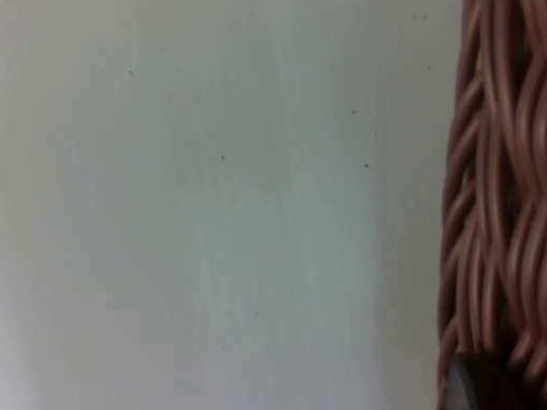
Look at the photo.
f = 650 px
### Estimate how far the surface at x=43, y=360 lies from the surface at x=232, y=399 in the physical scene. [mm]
roughly 69 mm

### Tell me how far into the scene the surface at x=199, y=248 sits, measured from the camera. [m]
Roughly 0.228 m.

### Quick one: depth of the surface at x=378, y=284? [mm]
257 mm.

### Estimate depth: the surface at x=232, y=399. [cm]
Looks like 23.9 cm.

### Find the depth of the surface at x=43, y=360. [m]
The depth is 0.212 m.

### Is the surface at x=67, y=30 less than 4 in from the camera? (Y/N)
N

